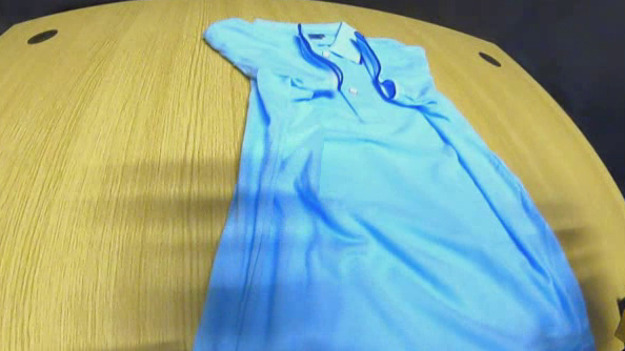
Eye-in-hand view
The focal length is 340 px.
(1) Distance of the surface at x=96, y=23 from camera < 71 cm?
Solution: Yes.
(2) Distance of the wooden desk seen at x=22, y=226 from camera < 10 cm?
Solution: No.
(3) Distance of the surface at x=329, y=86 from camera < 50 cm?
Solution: Yes.
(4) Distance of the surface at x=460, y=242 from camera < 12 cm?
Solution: No.
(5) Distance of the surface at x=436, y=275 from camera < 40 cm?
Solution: Yes.
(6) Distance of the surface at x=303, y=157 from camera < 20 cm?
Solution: No.
